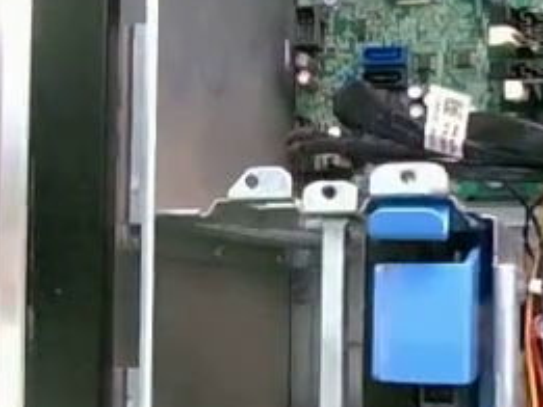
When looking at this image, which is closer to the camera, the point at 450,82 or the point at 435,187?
the point at 435,187

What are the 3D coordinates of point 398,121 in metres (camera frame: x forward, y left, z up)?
(0.260, -0.040, 0.026)

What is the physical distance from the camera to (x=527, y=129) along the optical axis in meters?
0.24

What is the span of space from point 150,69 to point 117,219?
34 millimetres

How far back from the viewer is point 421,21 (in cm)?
32.6

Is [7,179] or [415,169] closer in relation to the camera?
[415,169]

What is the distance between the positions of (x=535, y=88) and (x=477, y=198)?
0.168ft

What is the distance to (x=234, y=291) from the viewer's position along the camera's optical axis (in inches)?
11.36

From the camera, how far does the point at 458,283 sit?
0.570 ft

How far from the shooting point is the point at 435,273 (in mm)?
175

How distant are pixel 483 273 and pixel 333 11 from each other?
18.0cm

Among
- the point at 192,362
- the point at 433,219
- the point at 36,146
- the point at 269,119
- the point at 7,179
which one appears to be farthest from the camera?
the point at 7,179

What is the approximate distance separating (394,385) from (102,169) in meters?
0.08

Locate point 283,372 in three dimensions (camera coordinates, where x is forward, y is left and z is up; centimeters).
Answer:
(33.4, -0.5, -6.8)

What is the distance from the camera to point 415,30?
32.7 centimetres

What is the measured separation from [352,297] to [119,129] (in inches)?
2.50

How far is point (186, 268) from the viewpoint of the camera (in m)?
0.25

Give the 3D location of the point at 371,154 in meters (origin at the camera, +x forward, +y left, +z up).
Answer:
(0.273, -0.033, 0.016)

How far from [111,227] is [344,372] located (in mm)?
60

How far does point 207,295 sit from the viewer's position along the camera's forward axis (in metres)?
0.27

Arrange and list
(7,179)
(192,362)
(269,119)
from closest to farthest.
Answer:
(192,362)
(269,119)
(7,179)

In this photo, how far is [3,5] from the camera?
0.42 meters

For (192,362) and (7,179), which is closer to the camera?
(192,362)
